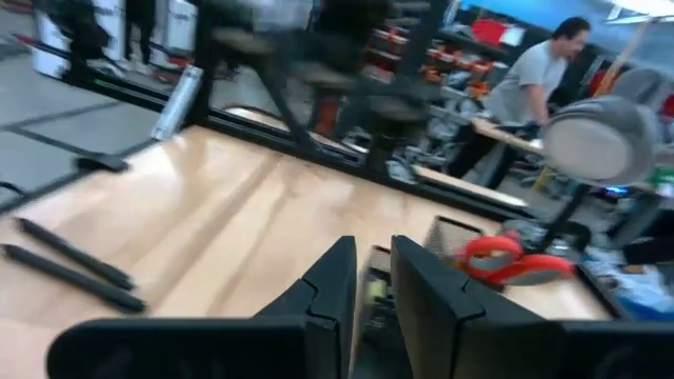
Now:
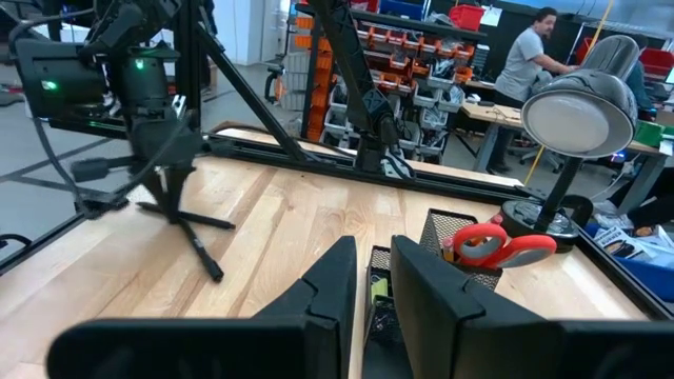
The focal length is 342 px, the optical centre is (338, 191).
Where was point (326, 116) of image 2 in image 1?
[338, 111]
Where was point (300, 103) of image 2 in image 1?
[311, 95]
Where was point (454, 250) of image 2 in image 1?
[462, 260]
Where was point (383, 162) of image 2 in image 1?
[389, 164]
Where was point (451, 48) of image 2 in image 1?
[468, 61]
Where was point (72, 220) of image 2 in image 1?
[69, 178]
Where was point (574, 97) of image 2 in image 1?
[598, 123]
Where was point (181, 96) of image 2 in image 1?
[198, 68]
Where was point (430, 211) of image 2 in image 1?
[437, 218]
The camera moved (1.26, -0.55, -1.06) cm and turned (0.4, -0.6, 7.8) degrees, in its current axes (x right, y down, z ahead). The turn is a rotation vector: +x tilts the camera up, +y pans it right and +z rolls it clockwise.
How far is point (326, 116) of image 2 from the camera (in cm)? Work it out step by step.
In image 1: (338, 111)
Lens distortion: small
Without the rotation = (338, 111) rotated by (-0.4, 0.6, -7.8) degrees = (331, 114)
Parallax in x = 331 − 326 = 5 px, too small to triangulate
Depth ≈ 234.3 cm
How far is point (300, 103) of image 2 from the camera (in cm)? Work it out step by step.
In image 1: (311, 95)
Lens distortion: small
Without the rotation = (311, 95) rotated by (-0.4, 0.6, -7.8) degrees = (302, 102)
Parallax in x = 302 − 300 = 2 px, too small to triangulate
Depth ≈ 261.0 cm
